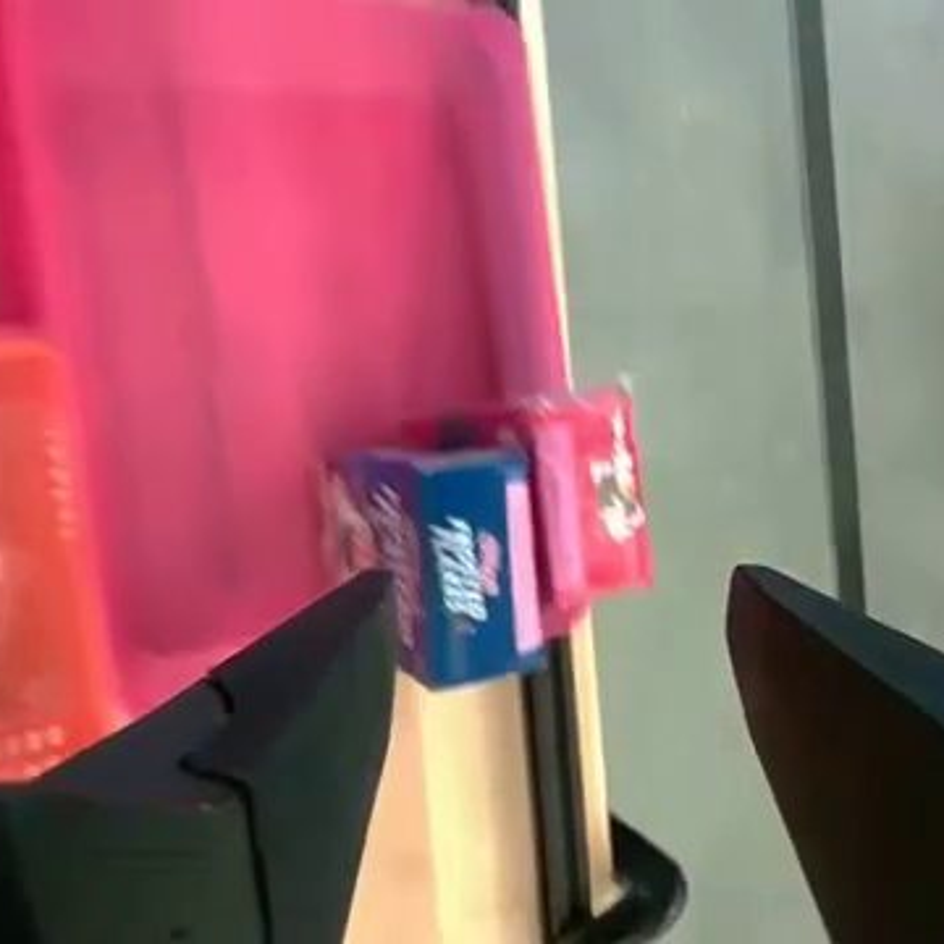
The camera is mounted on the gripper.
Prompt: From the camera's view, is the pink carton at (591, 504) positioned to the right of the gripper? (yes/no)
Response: Yes.

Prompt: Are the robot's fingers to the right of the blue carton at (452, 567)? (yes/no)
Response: Yes.

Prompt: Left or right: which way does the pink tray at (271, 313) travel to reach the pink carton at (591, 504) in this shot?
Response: Right.

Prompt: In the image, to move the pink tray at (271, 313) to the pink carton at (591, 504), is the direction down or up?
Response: Down.

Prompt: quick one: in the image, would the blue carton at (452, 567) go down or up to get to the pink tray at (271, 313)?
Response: Up.

